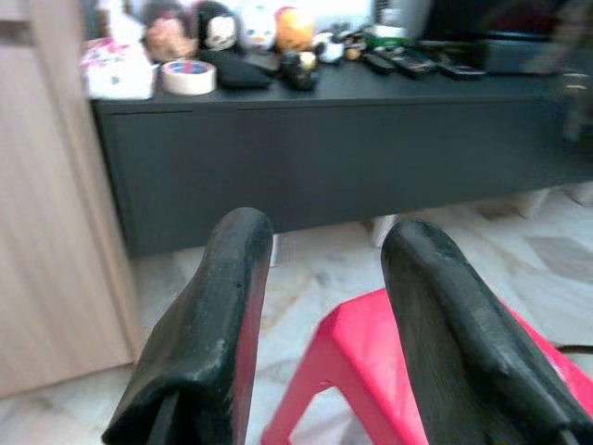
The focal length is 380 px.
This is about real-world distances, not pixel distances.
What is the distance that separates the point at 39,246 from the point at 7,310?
0.135 m

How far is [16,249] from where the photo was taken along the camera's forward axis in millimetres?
505

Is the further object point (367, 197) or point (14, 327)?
point (367, 197)

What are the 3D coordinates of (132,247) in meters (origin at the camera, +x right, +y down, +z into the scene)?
(-0.345, 0.057, 0.771)

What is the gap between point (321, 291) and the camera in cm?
108.1

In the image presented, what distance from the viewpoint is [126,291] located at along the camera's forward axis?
0.668 metres

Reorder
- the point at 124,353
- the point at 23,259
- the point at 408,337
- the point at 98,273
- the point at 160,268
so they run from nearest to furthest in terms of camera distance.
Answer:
the point at 408,337 < the point at 23,259 < the point at 98,273 < the point at 124,353 < the point at 160,268

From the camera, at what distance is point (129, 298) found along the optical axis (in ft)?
2.314

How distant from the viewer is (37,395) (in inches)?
30.30

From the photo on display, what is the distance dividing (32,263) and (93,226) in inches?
3.96

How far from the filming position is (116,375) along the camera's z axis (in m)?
0.819

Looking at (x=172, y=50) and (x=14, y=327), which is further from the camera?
(x=172, y=50)

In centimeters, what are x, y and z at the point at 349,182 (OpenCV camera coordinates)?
(11.7, -8.9, 90.6)

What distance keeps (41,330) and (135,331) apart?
15.6 cm

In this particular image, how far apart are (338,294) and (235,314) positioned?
41.03 inches

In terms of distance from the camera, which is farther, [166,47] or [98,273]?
[166,47]

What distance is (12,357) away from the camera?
62.4 centimetres

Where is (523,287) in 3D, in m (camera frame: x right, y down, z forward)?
(0.707, 0.218, 1.197)

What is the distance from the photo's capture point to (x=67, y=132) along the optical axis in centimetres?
43.6

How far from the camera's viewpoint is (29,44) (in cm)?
37.3

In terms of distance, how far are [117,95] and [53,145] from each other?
0.627 ft

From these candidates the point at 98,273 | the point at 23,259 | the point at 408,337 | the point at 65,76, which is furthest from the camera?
the point at 98,273

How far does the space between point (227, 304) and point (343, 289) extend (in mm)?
1057
